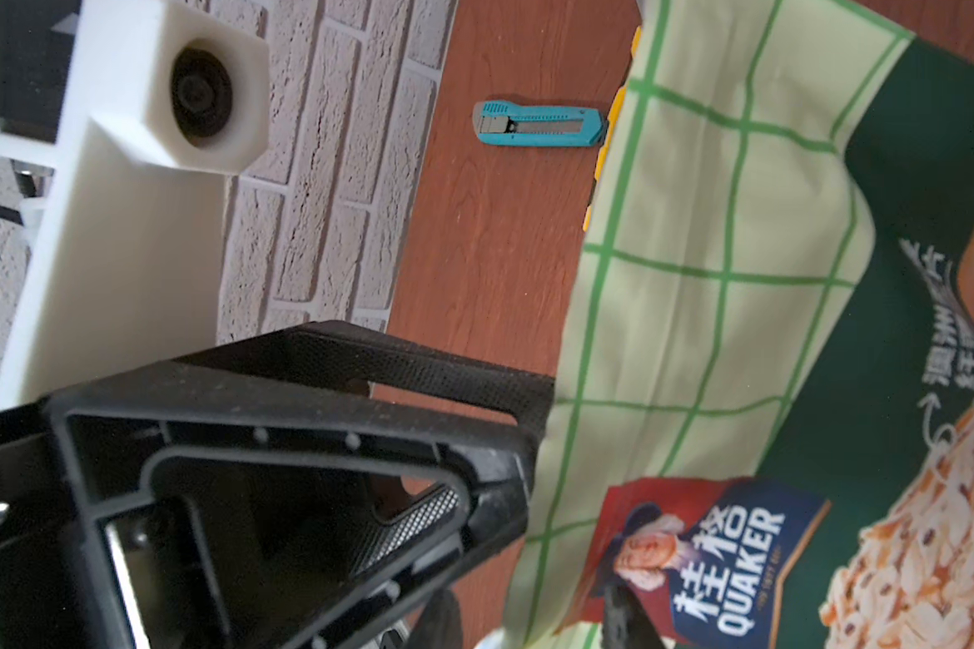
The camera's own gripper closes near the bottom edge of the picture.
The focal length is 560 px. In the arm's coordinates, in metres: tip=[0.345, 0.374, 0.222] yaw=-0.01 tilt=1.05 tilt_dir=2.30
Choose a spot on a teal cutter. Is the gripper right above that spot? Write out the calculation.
Teal cutter: pixel (511, 124)
Spot straight below the gripper: (540, 624)
Gap right in the picture ≈ -0.251 m
Gap up in the picture ≈ 0.269 m
Picture right, in the arm's axes = (cos(yaw), sin(yaw)) = (cos(-0.01), sin(-0.01)) = (1.000, -0.010)
Picture up, in the arm's axes = (-sin(yaw), cos(yaw)) = (0.010, 1.000)
Move = gap right * picture right + gap up * picture up = -0.251 * (1.000, -0.010) + 0.269 * (0.010, 1.000) = (-0.248, 0.272) m
Goal = tip + move = (0.345, 0.374) + (-0.248, 0.272) = (0.097, 0.646) m
Distance to move = sqrt((-0.248)^2 + 0.272^2) = 0.368 m
Lined up (within 0.02 m)? 0.368 >= 0.02, so no
